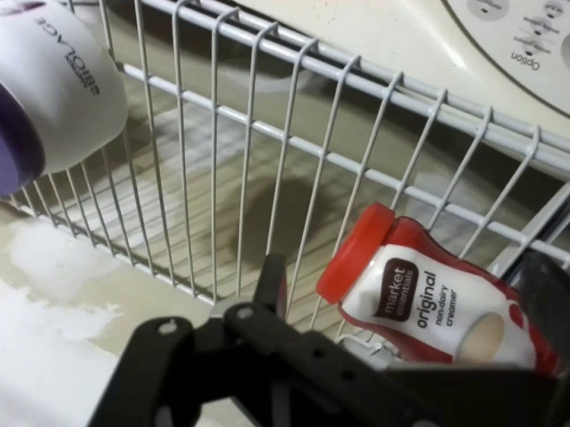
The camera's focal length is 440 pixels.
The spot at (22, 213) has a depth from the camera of 539 mm.
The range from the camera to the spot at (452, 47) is 355 mm.
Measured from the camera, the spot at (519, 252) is 233 mm away.
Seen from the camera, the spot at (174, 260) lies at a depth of 456 mm.
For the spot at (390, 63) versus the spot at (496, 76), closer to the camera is the spot at (496, 76).
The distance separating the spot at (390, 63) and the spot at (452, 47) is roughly 60 mm.
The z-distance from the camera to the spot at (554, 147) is 207 mm.
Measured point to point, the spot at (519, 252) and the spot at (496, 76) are 176 mm apart.
